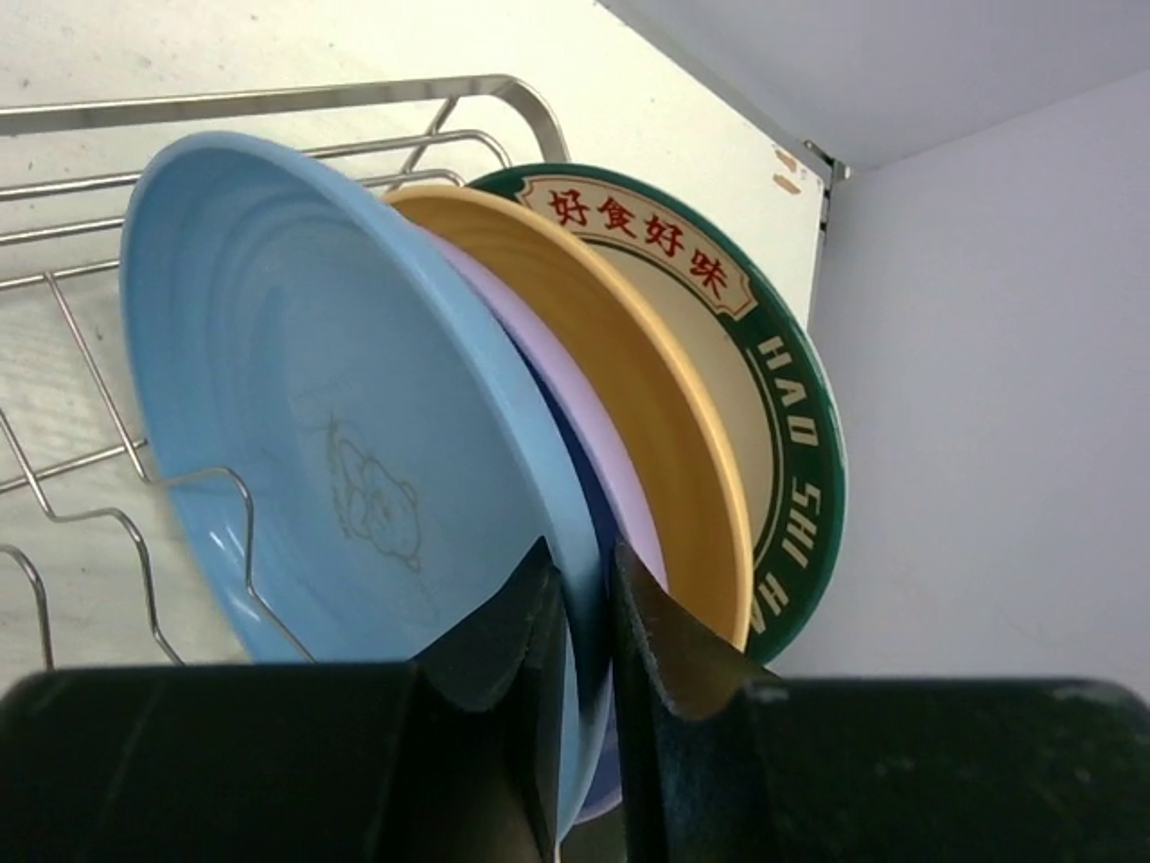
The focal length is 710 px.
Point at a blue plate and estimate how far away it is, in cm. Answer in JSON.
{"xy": [313, 355], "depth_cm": 19.2}
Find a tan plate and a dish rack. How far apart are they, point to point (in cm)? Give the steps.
Tan plate: at (644, 378), depth ≈ 17.3 cm
Dish rack: at (69, 421), depth ≈ 25.2 cm
Difference across the image ≈ 20.2 cm
Depth difference = 25.2 − 17.3 = 7.9 cm
Total distance = √(difference across the image² + depth difference²) = √(20.2² + 7.9²) = 21.7 cm
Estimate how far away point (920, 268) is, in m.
0.526
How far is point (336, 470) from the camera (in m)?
0.202
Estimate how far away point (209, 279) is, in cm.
20.0
